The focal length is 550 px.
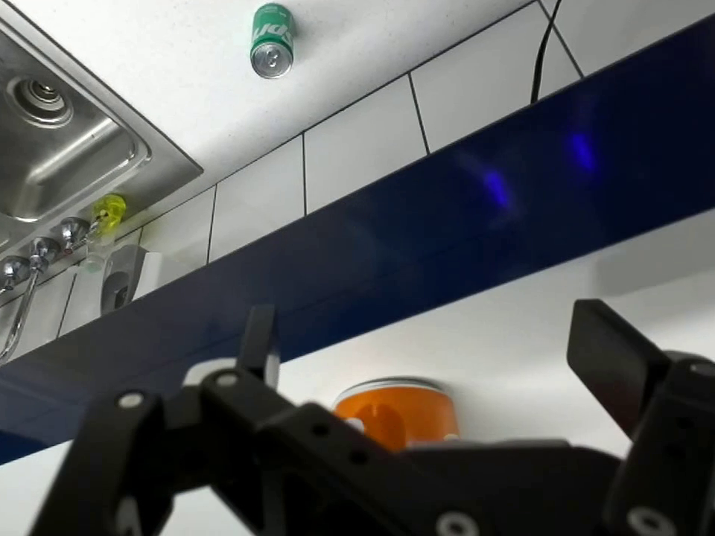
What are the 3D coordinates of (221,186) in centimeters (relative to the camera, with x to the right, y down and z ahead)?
(-24.6, -14.7, 97.1)

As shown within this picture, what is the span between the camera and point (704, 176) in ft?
0.54

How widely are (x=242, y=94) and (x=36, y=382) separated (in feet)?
2.12

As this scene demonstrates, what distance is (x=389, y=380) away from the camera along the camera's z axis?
22.8 cm

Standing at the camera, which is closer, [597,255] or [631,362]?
[631,362]

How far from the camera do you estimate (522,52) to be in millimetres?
726

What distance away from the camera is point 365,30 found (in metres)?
0.78

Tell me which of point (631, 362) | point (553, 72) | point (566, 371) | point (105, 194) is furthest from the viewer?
point (105, 194)

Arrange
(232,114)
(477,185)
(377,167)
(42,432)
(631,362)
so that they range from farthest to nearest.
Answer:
(232,114)
(377,167)
(42,432)
(477,185)
(631,362)

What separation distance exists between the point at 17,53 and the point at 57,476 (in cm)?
96.2

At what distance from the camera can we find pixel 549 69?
0.69 metres

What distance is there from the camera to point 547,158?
0.19 metres

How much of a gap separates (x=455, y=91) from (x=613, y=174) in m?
0.62

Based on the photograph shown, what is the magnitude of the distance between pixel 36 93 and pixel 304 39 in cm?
48.5

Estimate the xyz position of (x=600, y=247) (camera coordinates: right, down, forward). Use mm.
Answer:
(72, -6, 169)

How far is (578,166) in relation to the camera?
0.19m

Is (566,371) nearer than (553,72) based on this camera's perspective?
Yes

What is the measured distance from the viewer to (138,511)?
8.7 centimetres

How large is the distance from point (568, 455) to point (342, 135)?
0.79m

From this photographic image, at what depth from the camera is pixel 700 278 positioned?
187 mm

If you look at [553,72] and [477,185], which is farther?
[553,72]

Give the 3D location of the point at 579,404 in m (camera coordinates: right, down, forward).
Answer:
(0.103, 0.064, 0.264)

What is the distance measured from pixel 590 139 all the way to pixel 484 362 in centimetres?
9.2
